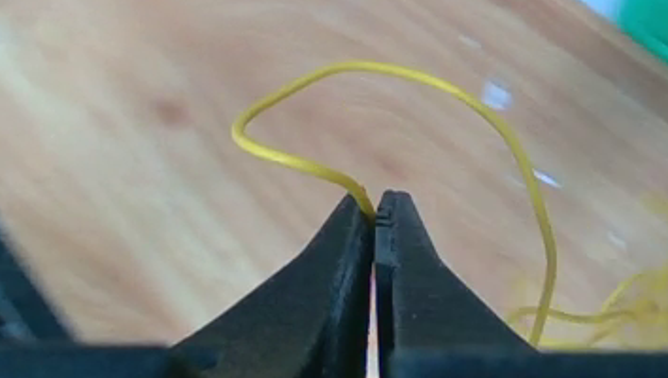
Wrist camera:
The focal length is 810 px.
Question: I want to know how far the spot at column 534, row 284 is from the camera.
A: 3 inches
B: 2 inches
C: 6 inches
D: 13 inches
Answer: D

Question: If you measured from the camera, would the spot at column 19, row 129 or the spot at column 476, row 150 be closer?
A: the spot at column 19, row 129
B: the spot at column 476, row 150
Answer: B

Question: The spot at column 334, row 72 or the spot at column 402, row 220, farther from camera?
A: the spot at column 402, row 220
B: the spot at column 334, row 72
Answer: B

